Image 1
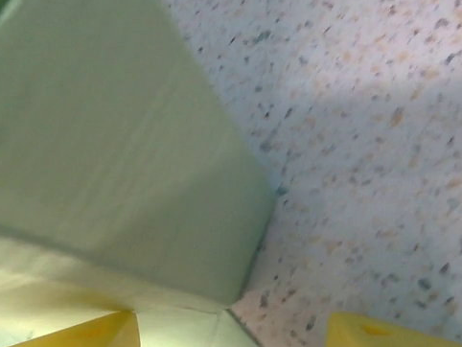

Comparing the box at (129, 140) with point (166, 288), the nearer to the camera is the box at (129, 140).
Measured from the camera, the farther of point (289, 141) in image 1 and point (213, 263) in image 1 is point (289, 141) in image 1.
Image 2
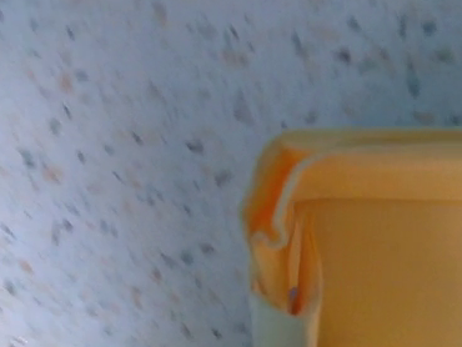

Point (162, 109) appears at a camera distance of 9cm.
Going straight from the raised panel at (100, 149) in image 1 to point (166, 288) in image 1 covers 4cm.
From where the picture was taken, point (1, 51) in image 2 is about 10cm away.
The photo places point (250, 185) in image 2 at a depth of 9cm.
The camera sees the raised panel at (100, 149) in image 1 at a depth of 6cm.
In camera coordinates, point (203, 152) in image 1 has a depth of 8cm.
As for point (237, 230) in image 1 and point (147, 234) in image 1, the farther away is point (237, 230) in image 1.
